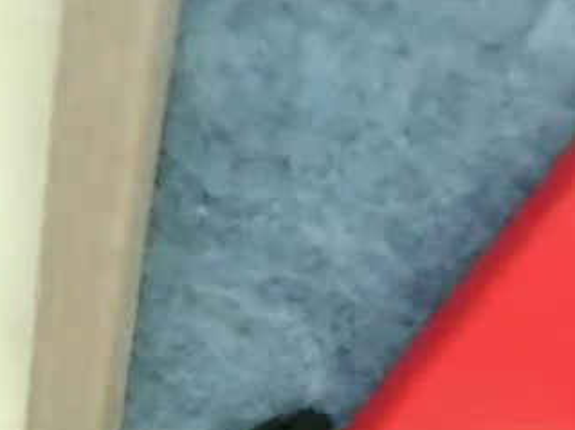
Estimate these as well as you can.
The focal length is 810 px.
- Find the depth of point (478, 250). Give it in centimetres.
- ~10.1 centimetres
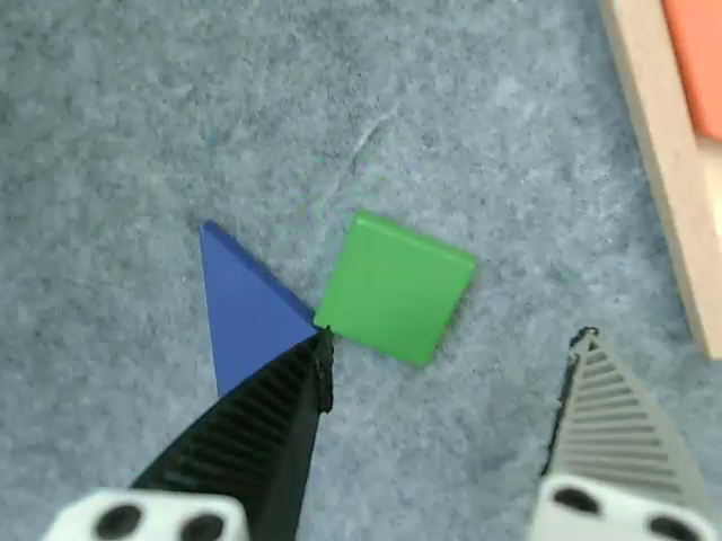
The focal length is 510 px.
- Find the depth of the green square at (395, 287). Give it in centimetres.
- ~14.1 centimetres
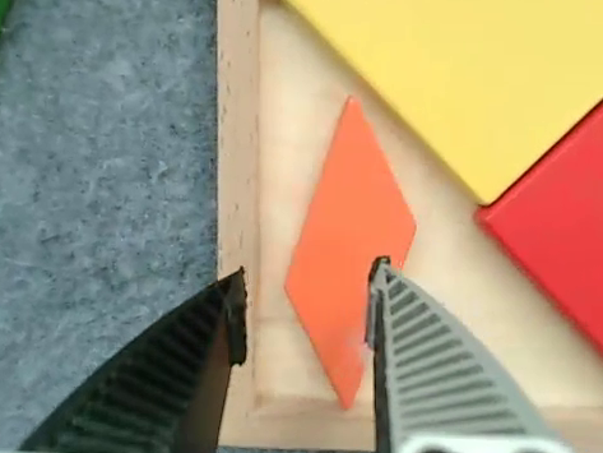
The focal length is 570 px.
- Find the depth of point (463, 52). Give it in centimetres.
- ~13.2 centimetres
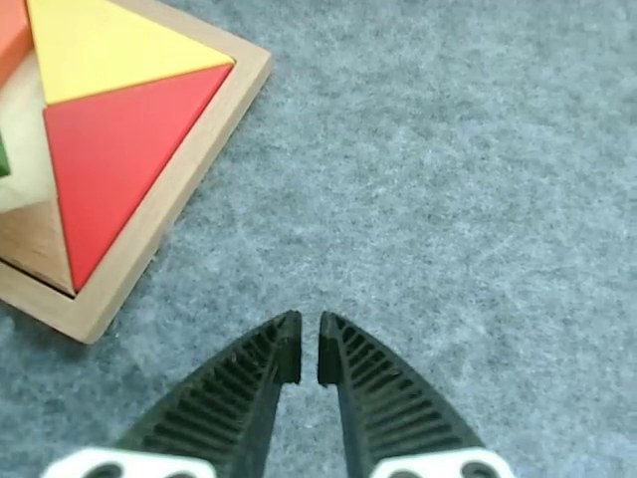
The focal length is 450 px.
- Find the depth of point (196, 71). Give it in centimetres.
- ~16.6 centimetres
